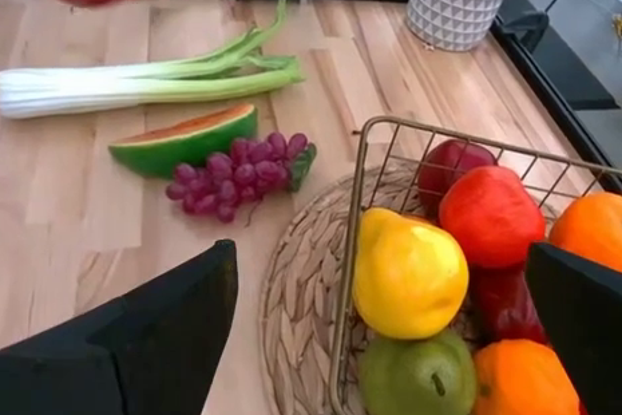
Question: Looking at the picture, is the yellow fruit located at (409, 287) down or up from the leek? Just say which.
Answer: Down.

Question: With respect to the yellow fruit located at (409, 287), is the slice on the right or the left as seen in the photo?
Answer: Left.

Question: The slice is fixed in place; which horizontal direction should the leek be shifted to reach it?
Answer: Right.

Question: Which way, closer to the camera or farther from it, must the slice be carried to arrive at the yellow fruit located at (409, 287)?
Answer: Closer.

Question: If the yellow fruit located at (409, 287) is the reference, is the leek farther from the camera or closer?
Answer: Farther.

